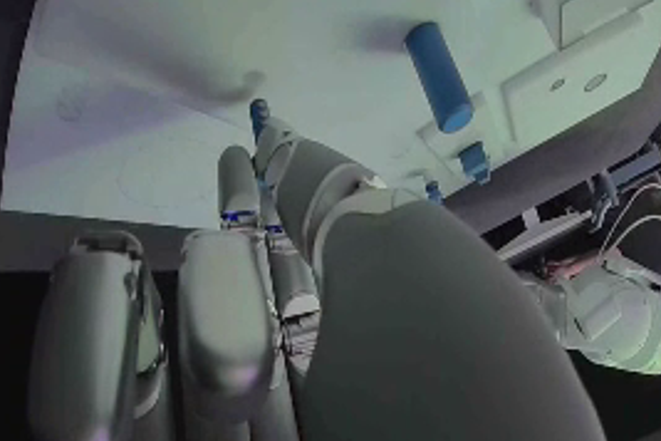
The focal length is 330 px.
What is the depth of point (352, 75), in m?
0.152
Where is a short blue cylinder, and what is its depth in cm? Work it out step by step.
Location: (451, 105)
Opposite edges: (420, 25), (460, 129)
Size in pixels = √((460 - 420)² + (129 - 25)²) = 111 px
True size ≈ 4.1 cm
Distance from the camera = focal length · true size / size in pixels = 330 · 4.1 / 111 = 12.2 cm
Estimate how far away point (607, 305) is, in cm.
28.4
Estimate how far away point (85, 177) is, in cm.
14.3
